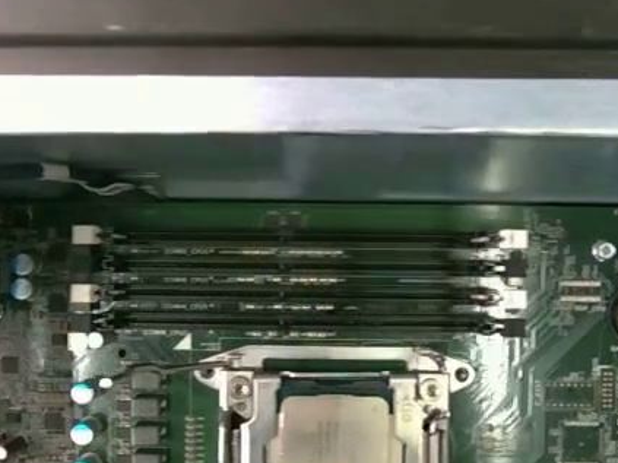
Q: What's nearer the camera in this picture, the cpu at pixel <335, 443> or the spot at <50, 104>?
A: spot at <50, 104>
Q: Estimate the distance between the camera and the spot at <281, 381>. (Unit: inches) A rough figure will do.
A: 8
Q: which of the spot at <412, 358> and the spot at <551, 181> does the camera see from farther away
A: spot at <412, 358>
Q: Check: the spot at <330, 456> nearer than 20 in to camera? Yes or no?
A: Yes
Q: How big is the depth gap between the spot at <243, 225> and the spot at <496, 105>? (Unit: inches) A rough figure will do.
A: 6
